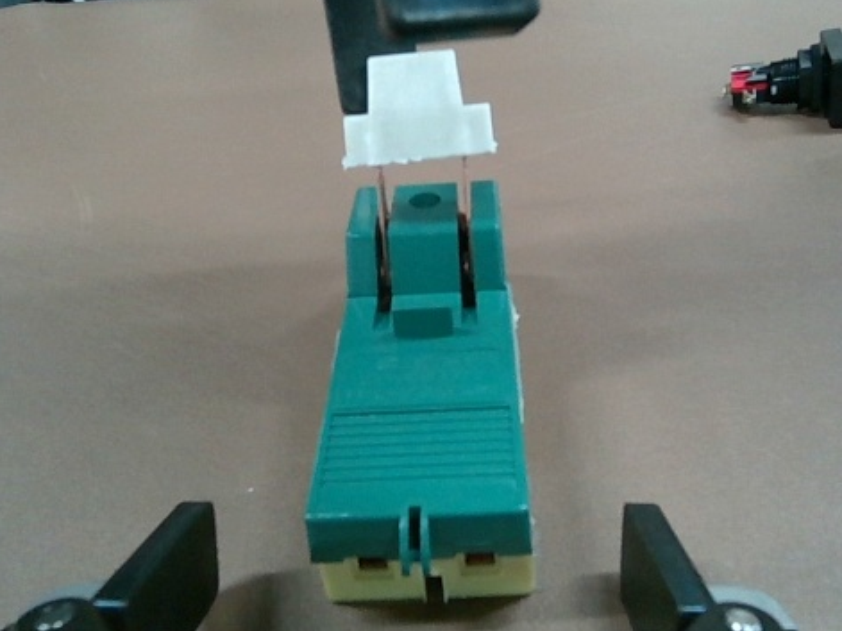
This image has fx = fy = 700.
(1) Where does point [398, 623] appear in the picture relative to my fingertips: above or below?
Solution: Below.
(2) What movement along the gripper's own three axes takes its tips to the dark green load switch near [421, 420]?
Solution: Right by 0.2 cm, up by 3.5 cm and back by 1.5 cm.
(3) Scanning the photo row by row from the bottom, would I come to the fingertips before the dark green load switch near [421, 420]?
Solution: Yes.
